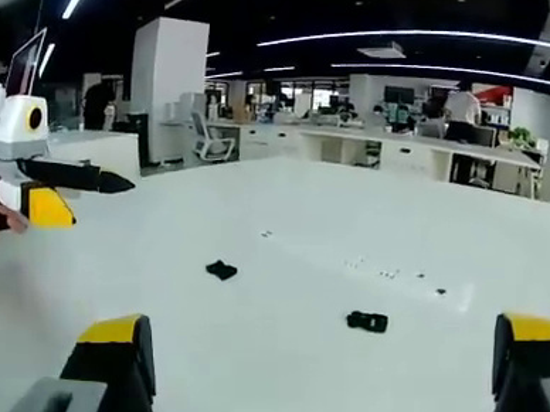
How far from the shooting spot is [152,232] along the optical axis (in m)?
0.395

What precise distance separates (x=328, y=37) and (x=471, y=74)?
2.566 metres

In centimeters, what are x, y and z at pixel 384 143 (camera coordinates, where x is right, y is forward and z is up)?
(82.3, 212.4, 47.3)

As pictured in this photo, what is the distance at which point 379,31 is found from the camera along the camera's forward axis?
384.0 centimetres

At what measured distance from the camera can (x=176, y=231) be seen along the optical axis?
0.401 meters

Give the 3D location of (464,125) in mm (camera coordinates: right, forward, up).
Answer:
(2185, 2903, 944)

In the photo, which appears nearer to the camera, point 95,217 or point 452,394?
point 452,394

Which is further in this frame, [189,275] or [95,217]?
[95,217]

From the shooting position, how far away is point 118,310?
229 mm

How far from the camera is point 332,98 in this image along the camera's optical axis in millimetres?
4644

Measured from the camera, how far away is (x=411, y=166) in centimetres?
200.3

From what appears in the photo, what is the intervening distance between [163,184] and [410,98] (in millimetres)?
4534

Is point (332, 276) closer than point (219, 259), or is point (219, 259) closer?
point (332, 276)

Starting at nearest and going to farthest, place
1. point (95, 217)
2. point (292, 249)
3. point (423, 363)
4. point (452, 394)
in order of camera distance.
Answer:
1. point (452, 394)
2. point (423, 363)
3. point (292, 249)
4. point (95, 217)

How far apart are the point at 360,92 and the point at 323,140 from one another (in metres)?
2.093

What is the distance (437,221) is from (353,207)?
0.484 feet

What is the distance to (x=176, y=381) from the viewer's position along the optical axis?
16.4 cm

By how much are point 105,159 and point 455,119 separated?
11.862 feet

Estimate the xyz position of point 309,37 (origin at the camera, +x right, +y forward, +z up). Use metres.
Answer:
(0.488, 4.330, 2.755)

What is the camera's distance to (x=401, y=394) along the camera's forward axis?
0.487 ft

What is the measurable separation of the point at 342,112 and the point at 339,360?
4.835 meters

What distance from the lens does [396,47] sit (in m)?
3.956

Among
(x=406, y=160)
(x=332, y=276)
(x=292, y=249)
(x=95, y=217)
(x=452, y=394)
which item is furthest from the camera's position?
(x=406, y=160)
